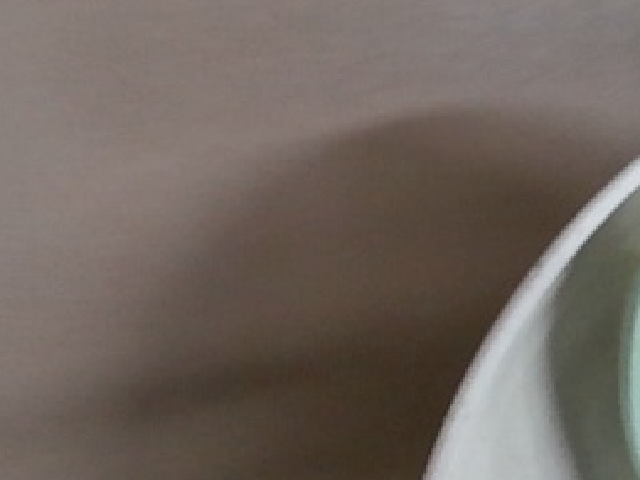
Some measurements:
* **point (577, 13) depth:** 238 mm.
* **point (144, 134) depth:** 221 mm.
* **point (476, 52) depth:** 234 mm.
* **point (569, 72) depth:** 239 mm.
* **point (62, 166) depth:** 219 mm.
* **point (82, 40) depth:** 216 mm.
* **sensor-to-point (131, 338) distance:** 227 mm.
